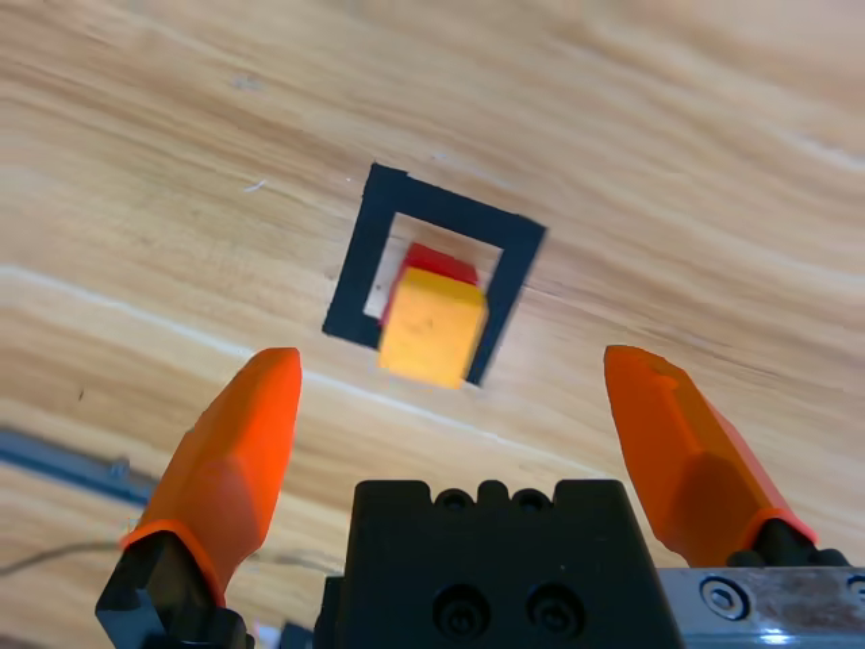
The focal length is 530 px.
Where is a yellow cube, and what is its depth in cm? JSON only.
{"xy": [430, 334], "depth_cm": 23.2}
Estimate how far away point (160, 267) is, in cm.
31.1
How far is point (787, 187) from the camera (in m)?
0.278
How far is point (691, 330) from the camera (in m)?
0.306
